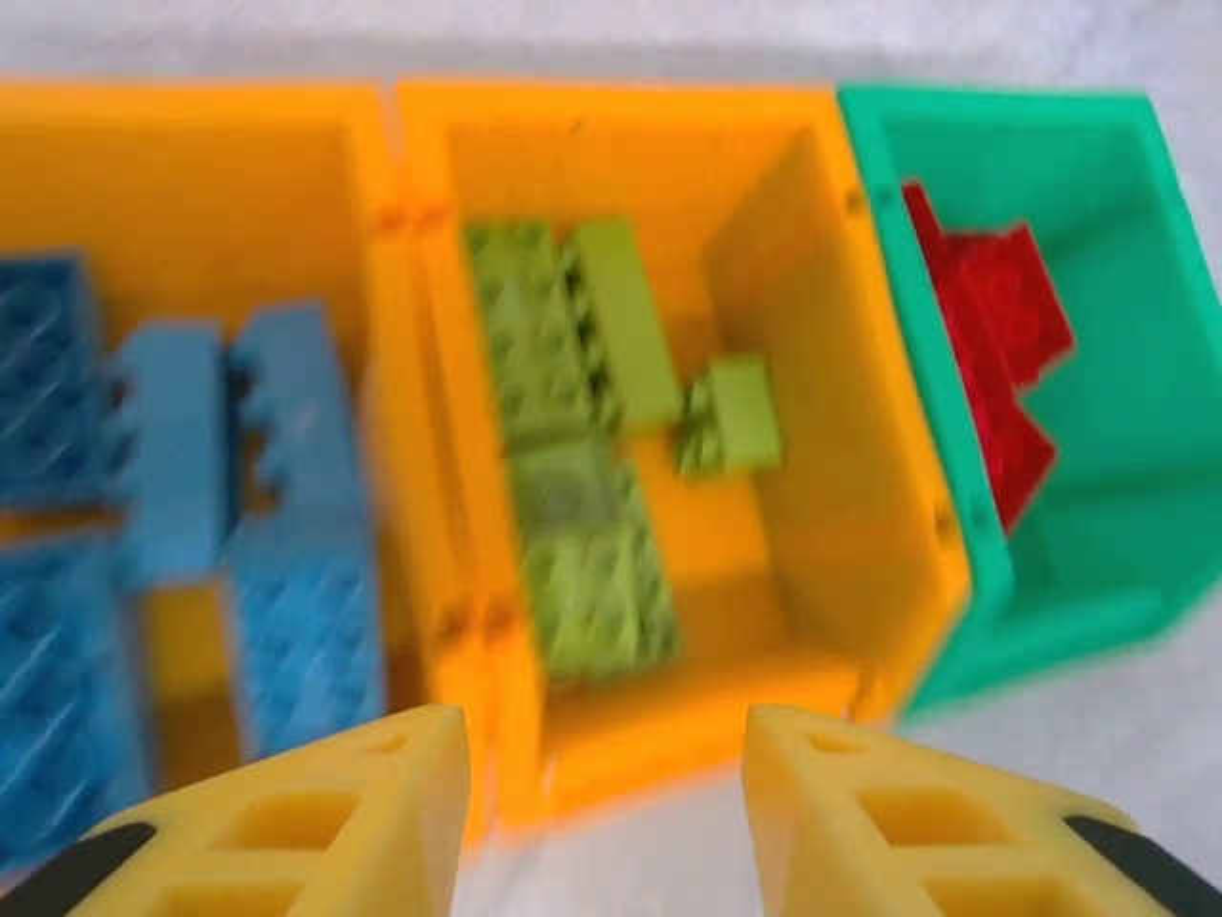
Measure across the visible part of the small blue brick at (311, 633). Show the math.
Real span ≈ 3.3 cm
Edge pixels: (231, 640), (380, 627)
Span in pixels = √((380 - 231)² + (640 - 627)²) = 150 px
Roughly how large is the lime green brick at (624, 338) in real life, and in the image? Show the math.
Real span ≈ 6.5 cm
Edge pixels: (599, 221), (643, 428)
Span in pixels = √((643 - 599)² + (428 - 221)²) = 212 px
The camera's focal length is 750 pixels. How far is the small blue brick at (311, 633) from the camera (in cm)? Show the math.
Depth = focal length · real span / span in pixels = 750 · 3.3 / 150 = 16.5 cm
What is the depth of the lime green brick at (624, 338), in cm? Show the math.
Depth = focal length · real span / span in pixels = 750 · 6.5 / 212 = 23.0 cm
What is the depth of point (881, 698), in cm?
20.8
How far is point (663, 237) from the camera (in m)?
0.246
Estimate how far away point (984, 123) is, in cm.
22.0
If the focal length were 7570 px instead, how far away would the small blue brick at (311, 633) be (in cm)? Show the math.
Depth = focal length · real span / span in pixels = 7570 · 3.3 / 150 = 166.5 cm
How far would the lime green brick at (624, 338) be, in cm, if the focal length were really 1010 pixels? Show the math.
Depth = focal length · real span / span in pixels = 1010 · 6.5 / 212 = 31.0 cm
